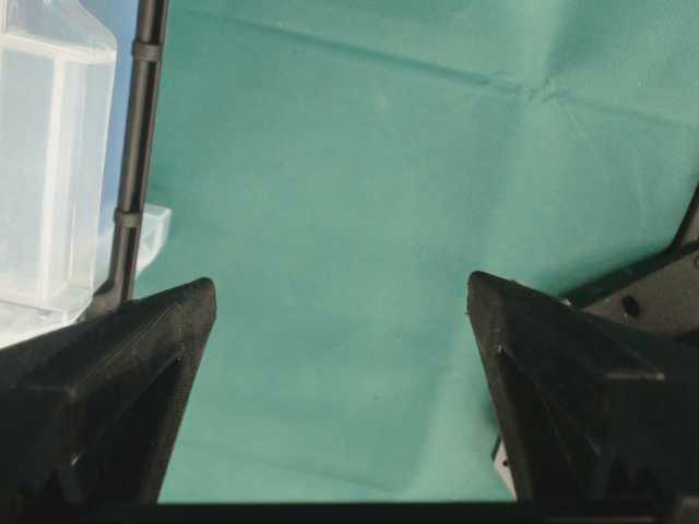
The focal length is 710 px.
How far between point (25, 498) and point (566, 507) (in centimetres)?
6.3

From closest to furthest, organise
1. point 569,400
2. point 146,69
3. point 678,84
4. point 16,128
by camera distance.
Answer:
point 569,400 → point 16,128 → point 146,69 → point 678,84

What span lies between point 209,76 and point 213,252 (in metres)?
0.089

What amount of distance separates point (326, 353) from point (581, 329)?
0.282m

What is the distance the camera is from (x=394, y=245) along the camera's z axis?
14.13 inches

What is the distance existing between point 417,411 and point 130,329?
0.299 metres

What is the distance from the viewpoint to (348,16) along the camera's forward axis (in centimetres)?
31.8

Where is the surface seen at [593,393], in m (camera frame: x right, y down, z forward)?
(0.033, 0.016, 0.095)

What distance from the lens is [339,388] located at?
394 millimetres

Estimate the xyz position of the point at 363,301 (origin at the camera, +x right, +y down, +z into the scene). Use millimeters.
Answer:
(9, 16, 373)

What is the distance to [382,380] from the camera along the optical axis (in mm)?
390

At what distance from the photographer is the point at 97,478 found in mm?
115

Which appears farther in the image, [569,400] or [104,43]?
[104,43]

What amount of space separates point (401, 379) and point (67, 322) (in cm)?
21.3

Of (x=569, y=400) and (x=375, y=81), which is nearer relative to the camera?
(x=569, y=400)

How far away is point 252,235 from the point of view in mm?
362

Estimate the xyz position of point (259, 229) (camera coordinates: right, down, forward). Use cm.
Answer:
(-4.4, -2.1, 36.1)

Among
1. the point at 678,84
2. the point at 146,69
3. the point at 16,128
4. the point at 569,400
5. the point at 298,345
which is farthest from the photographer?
the point at 298,345

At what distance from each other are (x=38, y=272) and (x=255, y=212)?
15.5cm

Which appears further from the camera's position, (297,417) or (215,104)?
(297,417)

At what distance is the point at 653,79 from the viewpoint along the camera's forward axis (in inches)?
12.53

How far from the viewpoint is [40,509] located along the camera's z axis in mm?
87

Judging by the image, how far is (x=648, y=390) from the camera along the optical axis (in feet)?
0.285
